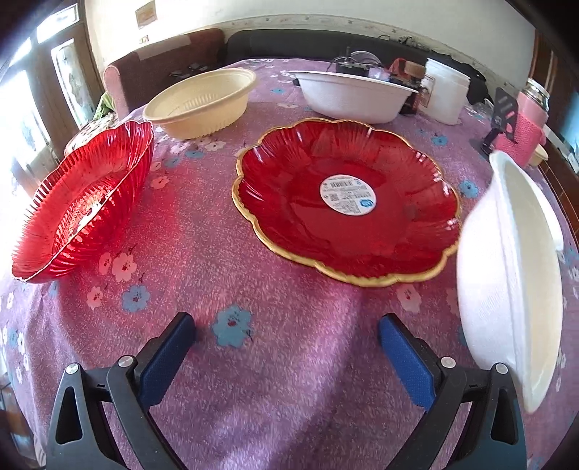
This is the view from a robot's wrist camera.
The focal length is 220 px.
[request] The point at (x=254, y=199) and the point at (x=148, y=193): how much farther off is the second one, in cm? Use a full sentence.
[reply] With the point at (x=254, y=199) set to zero depth, the point at (x=148, y=193) sits at 3.5 cm.
[request] Measured from the camera, is the point at (x=332, y=96) farther than the point at (x=397, y=117)?
[reply] Nope
[request] how far apart the point at (x=397, y=117) and the point at (x=305, y=125)
Answer in cm. Use a full sentence.
[reply] From the point at (x=397, y=117) to the point at (x=305, y=125) it is 17.9 cm.
